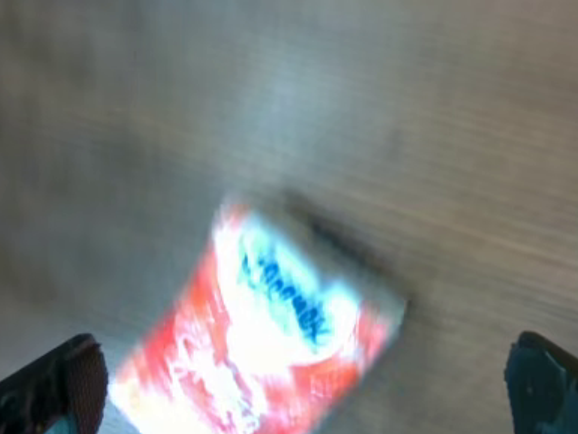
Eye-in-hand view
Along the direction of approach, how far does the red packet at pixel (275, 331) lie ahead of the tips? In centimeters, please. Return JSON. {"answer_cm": 3.5}
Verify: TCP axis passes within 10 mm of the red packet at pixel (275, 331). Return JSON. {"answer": false}
